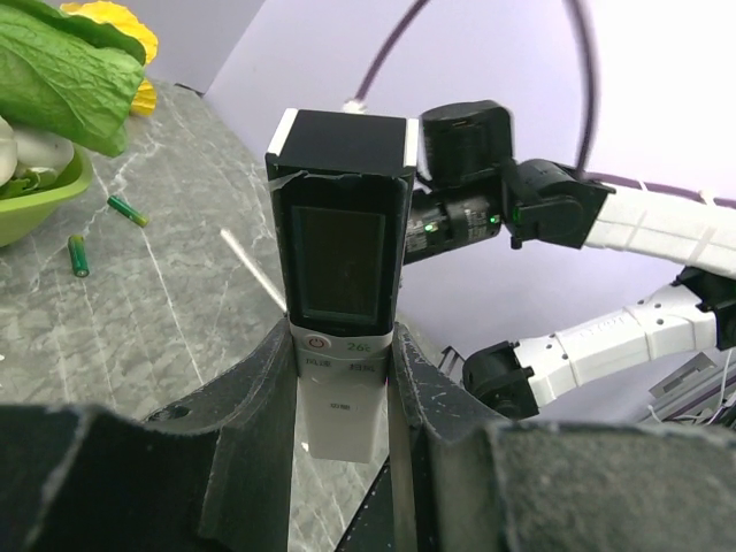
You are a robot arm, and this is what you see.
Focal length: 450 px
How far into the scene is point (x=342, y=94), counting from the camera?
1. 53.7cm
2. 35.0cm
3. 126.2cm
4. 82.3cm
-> 4.
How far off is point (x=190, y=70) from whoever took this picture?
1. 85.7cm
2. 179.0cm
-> 1.
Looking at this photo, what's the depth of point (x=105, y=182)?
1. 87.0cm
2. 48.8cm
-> 2.
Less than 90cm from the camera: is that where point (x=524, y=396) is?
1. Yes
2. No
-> 1.
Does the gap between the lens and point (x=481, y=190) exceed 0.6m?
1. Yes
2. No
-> 2.
